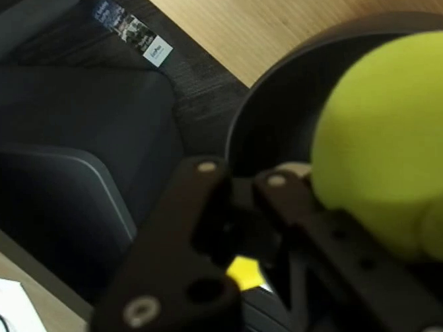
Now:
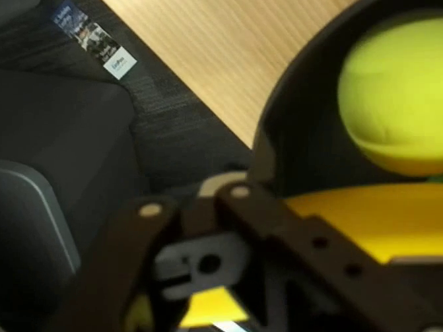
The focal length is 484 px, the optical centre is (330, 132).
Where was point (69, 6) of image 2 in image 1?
[107, 1]
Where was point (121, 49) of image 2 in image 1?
[157, 37]
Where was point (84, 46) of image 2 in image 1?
[123, 38]
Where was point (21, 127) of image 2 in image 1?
[75, 116]
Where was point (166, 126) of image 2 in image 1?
[205, 107]
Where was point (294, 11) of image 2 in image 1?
out of view
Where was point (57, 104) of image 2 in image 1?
[105, 94]
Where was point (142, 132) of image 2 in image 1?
[184, 114]
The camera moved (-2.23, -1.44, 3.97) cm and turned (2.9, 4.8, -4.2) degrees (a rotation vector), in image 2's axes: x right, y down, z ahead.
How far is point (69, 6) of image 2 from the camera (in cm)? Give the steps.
Match in image 1: (107, 1)
Lens distortion: small
Corrected for the turn = (107, 1) rotated by (-2.9, -4.8, 4.2) degrees = (69, 4)
Shift in y = 4 - 6 = -2 px, too small to triangulate
Depth by eye: about 104.6 cm
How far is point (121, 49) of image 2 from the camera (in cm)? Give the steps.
Match in image 1: (157, 37)
Lens distortion: small
Corrected for the turn = (157, 37) rotated by (-2.9, -4.8, 4.2) degrees = (119, 45)
Shift in y = 45 - 49 = -4 px, too small to triangulate
Depth by eye: about 107.0 cm
